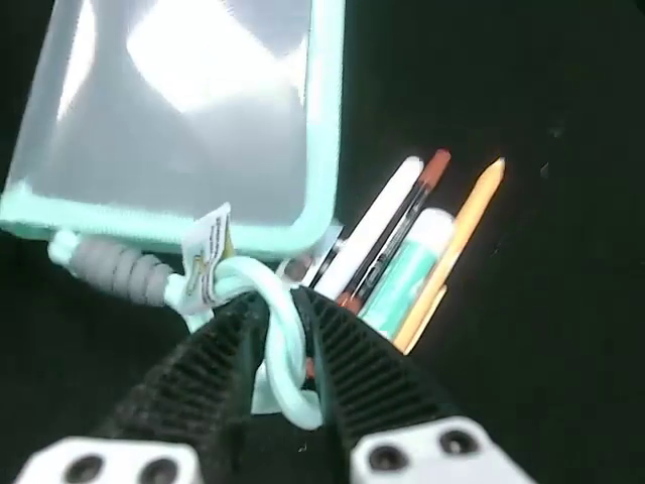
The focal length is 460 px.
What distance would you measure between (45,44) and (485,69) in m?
0.236

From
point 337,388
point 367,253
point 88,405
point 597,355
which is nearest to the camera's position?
point 337,388

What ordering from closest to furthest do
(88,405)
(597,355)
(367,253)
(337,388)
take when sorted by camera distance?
1. (337,388)
2. (88,405)
3. (367,253)
4. (597,355)

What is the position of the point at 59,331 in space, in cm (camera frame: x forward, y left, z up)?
(17.8, 9.9, -3.7)

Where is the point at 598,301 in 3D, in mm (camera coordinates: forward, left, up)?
(265, -162, -39)

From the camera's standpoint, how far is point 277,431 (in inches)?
7.57

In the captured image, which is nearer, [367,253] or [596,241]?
[367,253]

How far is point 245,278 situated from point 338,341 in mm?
38

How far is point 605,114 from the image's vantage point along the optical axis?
30.4 centimetres

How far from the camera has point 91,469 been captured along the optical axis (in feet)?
0.243

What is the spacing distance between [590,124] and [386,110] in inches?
5.77

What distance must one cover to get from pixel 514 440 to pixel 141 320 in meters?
0.186

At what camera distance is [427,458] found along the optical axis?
0.075 m

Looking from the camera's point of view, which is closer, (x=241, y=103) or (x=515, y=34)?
(x=241, y=103)

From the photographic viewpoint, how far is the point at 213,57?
0.736 feet

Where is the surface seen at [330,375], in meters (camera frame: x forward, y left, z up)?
(0.099, -0.003, -0.030)

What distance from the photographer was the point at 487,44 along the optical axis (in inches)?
11.26

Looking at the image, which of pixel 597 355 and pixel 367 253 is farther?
pixel 597 355

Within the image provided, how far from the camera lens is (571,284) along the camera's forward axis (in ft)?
0.859

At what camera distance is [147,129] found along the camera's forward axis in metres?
0.207

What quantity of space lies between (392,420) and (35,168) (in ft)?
0.579

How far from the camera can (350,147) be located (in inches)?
9.34

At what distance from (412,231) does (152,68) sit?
5.69 inches
